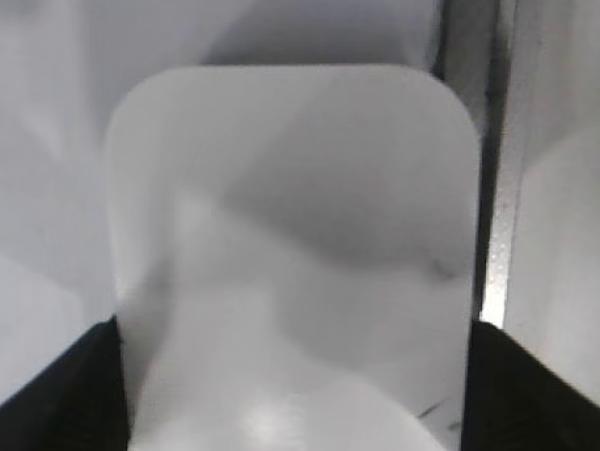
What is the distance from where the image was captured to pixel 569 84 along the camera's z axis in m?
0.13

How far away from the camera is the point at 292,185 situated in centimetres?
10.1

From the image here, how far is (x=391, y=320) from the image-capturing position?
0.353ft

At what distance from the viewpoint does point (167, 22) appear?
123mm

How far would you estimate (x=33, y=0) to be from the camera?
122 millimetres

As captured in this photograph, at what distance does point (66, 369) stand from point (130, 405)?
21 millimetres

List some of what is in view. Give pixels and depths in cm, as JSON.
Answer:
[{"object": "white eraser", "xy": [295, 268], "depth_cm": 10.5}]

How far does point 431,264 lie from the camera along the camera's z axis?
0.10 m

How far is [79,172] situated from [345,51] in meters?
0.06

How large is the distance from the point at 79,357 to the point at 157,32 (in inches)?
2.46

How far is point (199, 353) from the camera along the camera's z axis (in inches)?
4.33

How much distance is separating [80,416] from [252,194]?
0.135 ft

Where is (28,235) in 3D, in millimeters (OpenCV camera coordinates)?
(-59, 2, 141)

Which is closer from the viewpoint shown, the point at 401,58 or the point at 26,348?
the point at 401,58

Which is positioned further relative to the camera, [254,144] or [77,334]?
[77,334]

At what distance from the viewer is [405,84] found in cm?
9.7

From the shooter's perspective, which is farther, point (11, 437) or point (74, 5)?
point (74, 5)

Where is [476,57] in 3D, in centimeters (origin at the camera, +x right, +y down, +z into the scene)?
(3.4, -3.2, 12.4)
